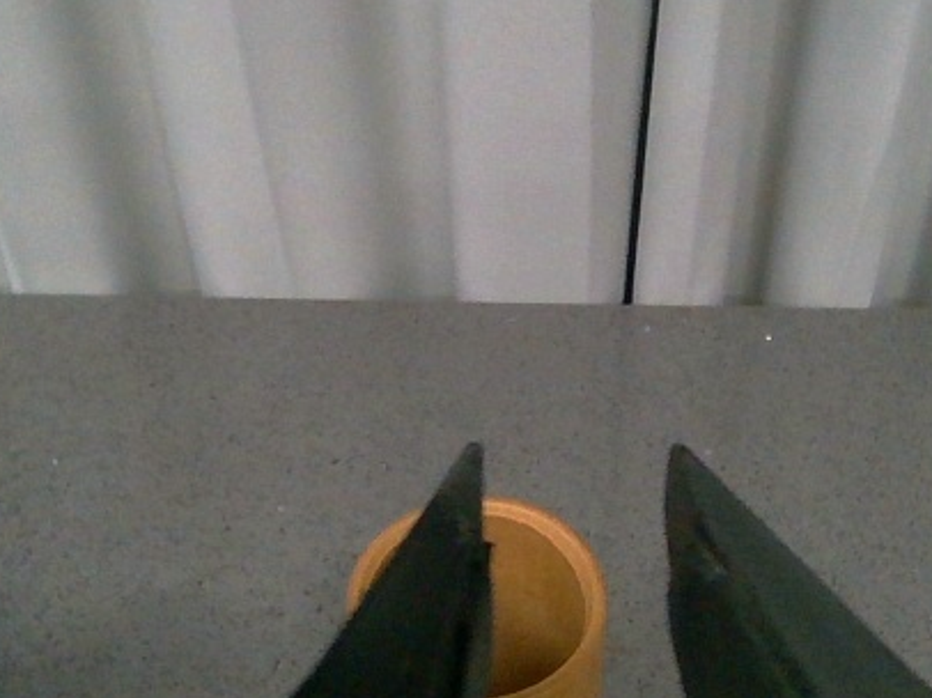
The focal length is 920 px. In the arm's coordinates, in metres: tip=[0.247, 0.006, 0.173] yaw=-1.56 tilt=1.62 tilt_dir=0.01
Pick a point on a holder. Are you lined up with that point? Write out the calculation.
Holder: at (538, 607)
Going straight down, the gripper lands: below the image
Gap right in the image ≈ 0.006 m
Gap up in the image ≈ 0.153 m
Image right, in the arm's axes = (cos(yaw), sin(yaw)) = (cos(-1.56), sin(-1.56)) = (0.011, -1.000)
Image up, in the arm's axes = (-sin(yaw), cos(yaw)) = (1.000, 0.011)
Move = gap right × image right + gap up × image up = 0.006 × (0.011, -1.000) + 0.153 × (1.000, 0.011) = (0.153, -0.004) m
Goal = tip + move = (0.247, 0.006) + (0.153, -0.004) = (0.400, 0.002) m
Length of the move = √(0.153² + (-0.004)²) = 0.153 m
Lined up (within 0.02 m)? 0.153 ≥ 0.02, so no
